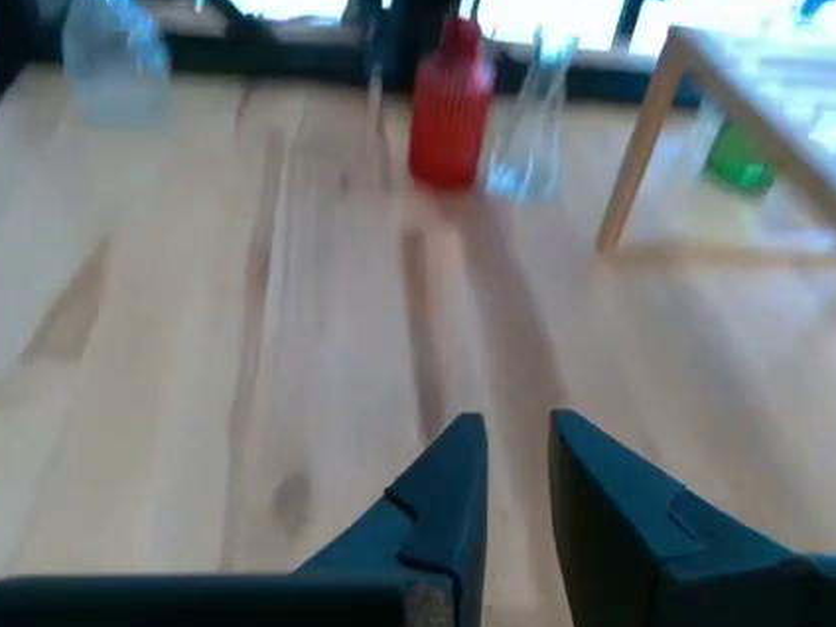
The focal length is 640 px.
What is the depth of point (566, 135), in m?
0.617
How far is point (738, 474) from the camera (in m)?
0.354
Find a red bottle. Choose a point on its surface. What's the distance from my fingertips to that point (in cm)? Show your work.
Where the fingertips would meet: at (520, 439), depth ≈ 10.9 cm
Red bottle: at (456, 71), depth ≈ 46.2 cm
Ahead = object depth - fingertip depth = 46.2 - 10.9 = 35.3 cm
Right of the fingertips ≈ -1.2 cm
Down from the fingertips ≈ -20.6 cm
Total distance = √(ahead² + right² + down²) = √(35.3² + (-1.2)² + (-20.6)²) = 40.9 cm
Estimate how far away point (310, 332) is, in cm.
38.7
